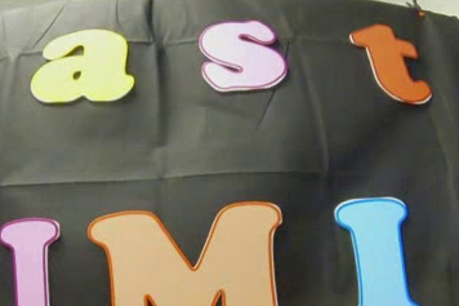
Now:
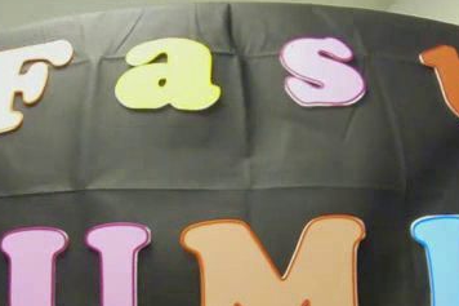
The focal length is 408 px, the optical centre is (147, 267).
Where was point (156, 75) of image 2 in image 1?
[71, 68]
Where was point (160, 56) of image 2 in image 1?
[76, 48]
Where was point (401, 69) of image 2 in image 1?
[328, 50]
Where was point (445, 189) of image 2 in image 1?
[374, 171]
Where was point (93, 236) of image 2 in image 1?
[6, 233]
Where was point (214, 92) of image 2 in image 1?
[128, 82]
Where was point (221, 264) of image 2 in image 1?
[129, 255]
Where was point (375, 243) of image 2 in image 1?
[294, 229]
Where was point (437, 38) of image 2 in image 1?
[371, 17]
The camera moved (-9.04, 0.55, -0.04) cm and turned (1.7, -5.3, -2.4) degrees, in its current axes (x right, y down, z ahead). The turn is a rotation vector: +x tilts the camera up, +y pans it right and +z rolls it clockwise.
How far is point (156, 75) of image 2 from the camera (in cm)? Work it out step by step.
Same point in image 1: (71, 68)
Lens distortion: too large to triangulate
Depth by eye ≈ 82.4 cm
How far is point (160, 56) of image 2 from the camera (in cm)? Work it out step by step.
Same point in image 1: (76, 48)
Lens distortion: too large to triangulate
Depth by eye ≈ 84.6 cm
